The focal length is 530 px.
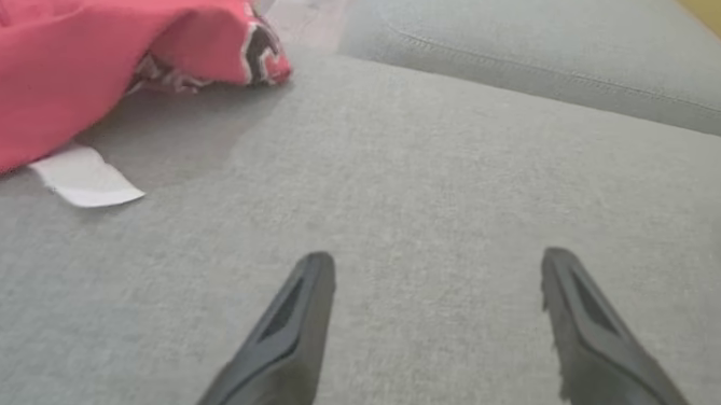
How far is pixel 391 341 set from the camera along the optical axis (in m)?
0.191

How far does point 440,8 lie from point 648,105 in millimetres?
259

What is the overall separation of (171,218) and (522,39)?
0.466 meters

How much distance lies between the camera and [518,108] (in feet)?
1.223

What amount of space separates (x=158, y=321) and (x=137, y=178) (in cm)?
8.2

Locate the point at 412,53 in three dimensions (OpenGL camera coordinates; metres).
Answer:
(0.056, 0.159, -0.562)

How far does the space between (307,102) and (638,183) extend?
0.669 feet

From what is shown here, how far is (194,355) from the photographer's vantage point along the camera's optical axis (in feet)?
0.595

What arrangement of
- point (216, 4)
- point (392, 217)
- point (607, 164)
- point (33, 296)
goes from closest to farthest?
point (33, 296) < point (392, 217) < point (216, 4) < point (607, 164)

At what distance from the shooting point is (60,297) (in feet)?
0.638

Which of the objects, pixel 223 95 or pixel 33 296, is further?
pixel 223 95

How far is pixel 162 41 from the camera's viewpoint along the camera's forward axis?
25.6cm

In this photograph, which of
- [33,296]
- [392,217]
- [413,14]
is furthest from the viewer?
[413,14]

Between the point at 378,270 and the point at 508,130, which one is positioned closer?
the point at 378,270

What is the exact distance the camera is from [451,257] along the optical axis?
227mm

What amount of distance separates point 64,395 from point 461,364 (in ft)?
0.417

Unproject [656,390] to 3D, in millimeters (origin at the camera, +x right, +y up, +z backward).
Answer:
(41, -26, -67)

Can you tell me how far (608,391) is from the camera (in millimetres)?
72

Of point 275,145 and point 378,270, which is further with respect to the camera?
point 275,145

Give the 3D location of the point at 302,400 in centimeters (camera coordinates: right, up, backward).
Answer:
(-0.9, -3.1, -8.4)

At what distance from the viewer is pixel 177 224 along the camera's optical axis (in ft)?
0.745

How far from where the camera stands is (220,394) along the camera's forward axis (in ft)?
0.243

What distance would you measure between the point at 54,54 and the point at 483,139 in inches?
8.51
